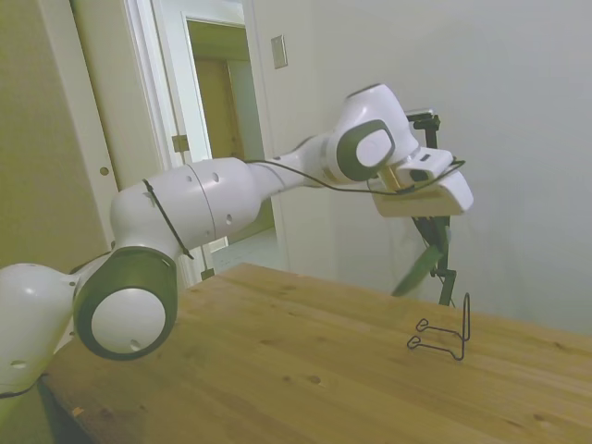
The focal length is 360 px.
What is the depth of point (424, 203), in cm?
64.5
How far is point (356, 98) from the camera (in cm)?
57.6
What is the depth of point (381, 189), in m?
0.705
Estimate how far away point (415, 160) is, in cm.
60.4
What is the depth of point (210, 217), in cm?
46.3
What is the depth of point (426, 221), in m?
0.679
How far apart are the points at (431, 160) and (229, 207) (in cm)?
33.9
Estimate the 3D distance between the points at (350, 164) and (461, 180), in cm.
19.4
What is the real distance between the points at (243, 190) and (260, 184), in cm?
12.2
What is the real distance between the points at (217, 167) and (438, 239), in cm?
45.7
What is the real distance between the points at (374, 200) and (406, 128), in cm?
17.8
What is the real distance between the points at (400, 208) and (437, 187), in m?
0.110
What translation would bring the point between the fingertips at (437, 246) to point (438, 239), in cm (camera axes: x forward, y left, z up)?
-1.5, 0.4, 1.5
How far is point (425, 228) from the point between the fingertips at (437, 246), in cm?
5.3
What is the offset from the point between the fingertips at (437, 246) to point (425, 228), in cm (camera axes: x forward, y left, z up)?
-2.4, 3.4, 3.7
